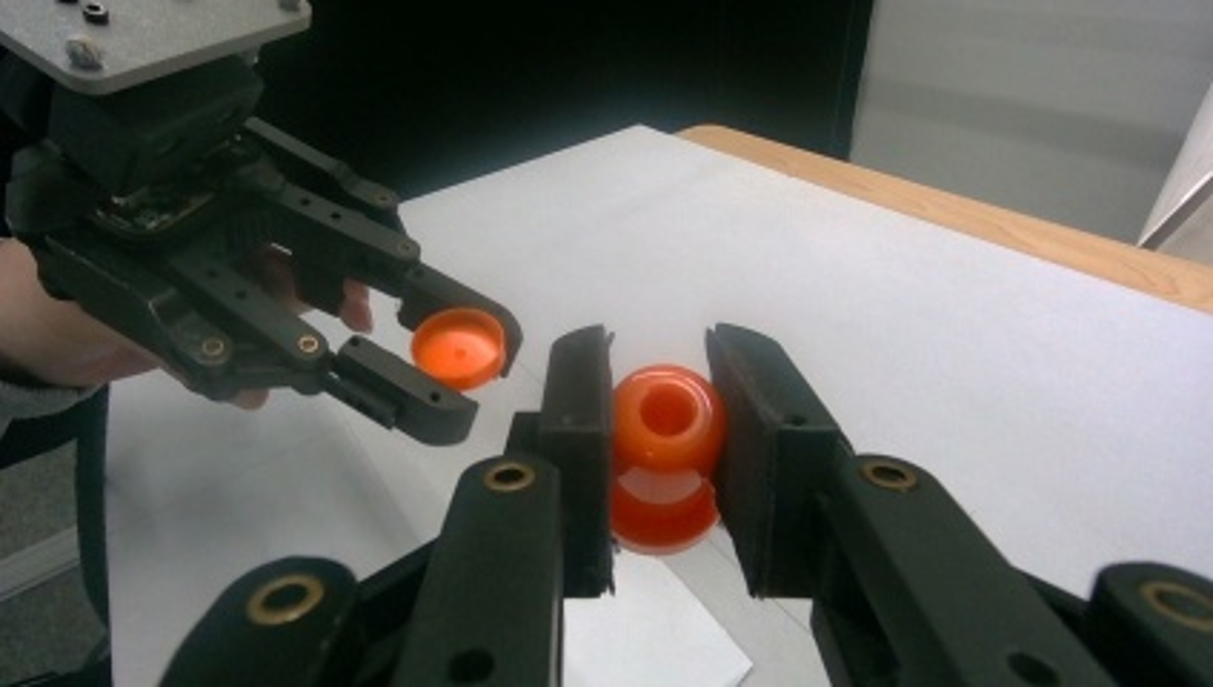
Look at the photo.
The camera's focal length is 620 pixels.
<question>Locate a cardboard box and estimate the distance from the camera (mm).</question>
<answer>Cardboard box not visible</answer>
